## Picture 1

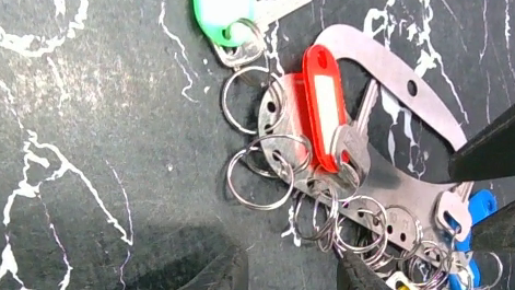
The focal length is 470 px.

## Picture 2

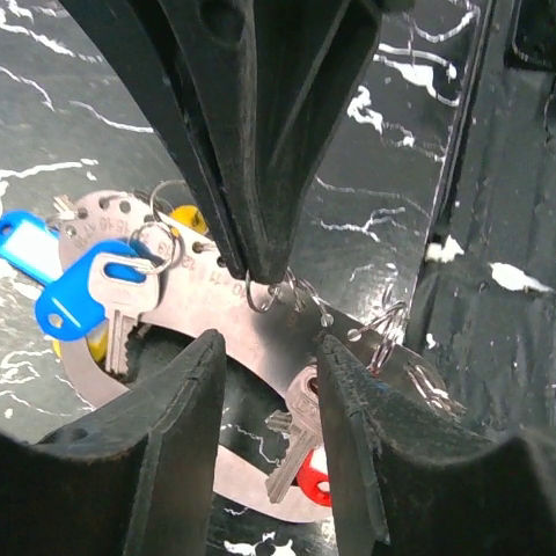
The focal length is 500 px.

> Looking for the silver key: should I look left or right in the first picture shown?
Right
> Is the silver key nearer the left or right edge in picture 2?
Left
